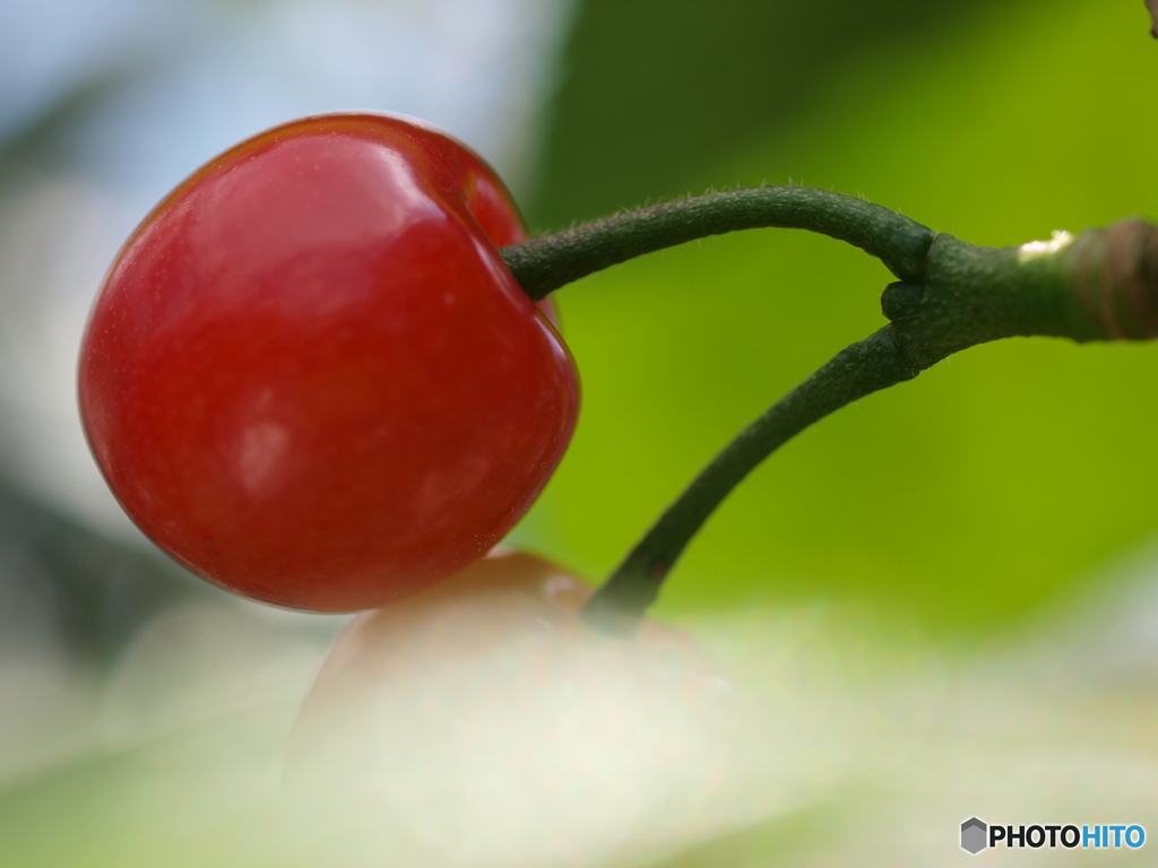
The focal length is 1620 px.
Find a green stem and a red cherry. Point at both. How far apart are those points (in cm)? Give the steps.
Green stem: at (717, 218), depth ≈ 6.4 cm
Red cherry: at (327, 367), depth ≈ 5.9 cm
Gap across the image ≈ 1.6 cm
Depth gap = 6.4 - 5.9 = 0.5 cm
Straight-line distance = sqrt(gap across the image^2 + depth gap^2) = sqrt(1.6^2 + 0.5^2) = 1.7 cm
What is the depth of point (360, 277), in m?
0.060
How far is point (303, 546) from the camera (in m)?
0.062
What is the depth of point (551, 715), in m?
0.071
